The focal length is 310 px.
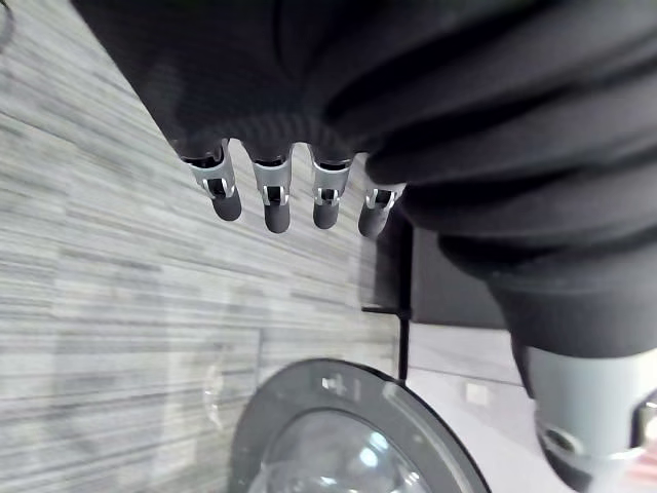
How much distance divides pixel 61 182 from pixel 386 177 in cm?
65.0

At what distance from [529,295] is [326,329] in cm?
114.1

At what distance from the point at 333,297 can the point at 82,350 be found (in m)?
0.806

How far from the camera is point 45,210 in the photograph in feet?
1.647

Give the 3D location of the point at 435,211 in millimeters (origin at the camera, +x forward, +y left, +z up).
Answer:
(87, -28, 13)

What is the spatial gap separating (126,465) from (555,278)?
0.829 metres

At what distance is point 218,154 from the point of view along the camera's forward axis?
123mm

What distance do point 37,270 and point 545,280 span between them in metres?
0.676

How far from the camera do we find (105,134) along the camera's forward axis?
56.6 cm

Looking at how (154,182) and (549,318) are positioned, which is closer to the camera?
(549,318)

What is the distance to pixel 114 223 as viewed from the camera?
585 millimetres

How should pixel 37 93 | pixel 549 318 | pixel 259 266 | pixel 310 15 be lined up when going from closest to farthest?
1. pixel 310 15
2. pixel 549 318
3. pixel 37 93
4. pixel 259 266

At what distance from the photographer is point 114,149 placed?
0.580m

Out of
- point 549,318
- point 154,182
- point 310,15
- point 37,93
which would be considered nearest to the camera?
point 310,15

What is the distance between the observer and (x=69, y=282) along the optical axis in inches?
20.94

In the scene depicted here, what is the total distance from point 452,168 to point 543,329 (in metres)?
0.077

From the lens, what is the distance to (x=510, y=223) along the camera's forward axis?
73mm

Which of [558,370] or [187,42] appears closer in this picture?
[187,42]

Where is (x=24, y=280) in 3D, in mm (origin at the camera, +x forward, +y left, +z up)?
(484, 489, -38)

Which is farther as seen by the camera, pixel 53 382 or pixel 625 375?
pixel 53 382

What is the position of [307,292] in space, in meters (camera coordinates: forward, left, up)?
(1.087, 0.101, -0.126)

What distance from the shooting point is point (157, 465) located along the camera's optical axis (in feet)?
2.207

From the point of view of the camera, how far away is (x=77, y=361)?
547 mm
